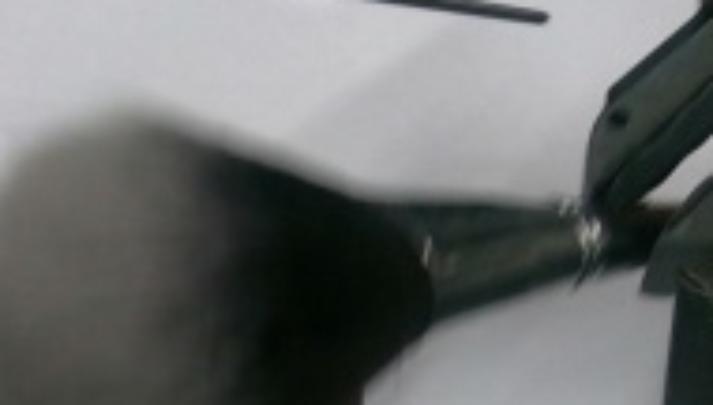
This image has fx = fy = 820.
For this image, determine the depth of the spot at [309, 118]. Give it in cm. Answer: 30.4cm
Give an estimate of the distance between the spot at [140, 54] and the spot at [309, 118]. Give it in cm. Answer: 6.2cm
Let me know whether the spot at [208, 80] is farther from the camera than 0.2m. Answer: yes
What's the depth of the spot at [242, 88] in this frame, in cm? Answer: 30.6cm
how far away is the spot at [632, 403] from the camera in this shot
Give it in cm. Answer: 24.9cm
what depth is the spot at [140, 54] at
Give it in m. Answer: 0.303m
